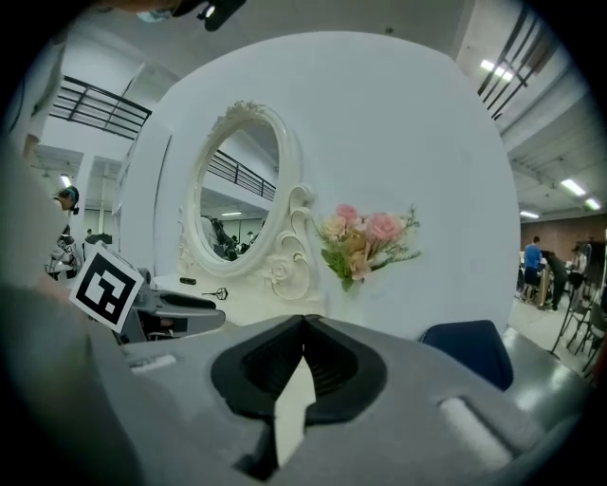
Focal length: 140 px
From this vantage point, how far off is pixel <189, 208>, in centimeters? 53.2 centimeters
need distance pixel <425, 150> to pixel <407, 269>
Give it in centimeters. 34.6 centimeters
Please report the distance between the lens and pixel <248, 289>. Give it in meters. 0.433 meters
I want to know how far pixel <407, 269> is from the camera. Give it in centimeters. 32.7 centimeters
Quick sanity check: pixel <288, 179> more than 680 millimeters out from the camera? No
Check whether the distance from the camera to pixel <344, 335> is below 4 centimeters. No
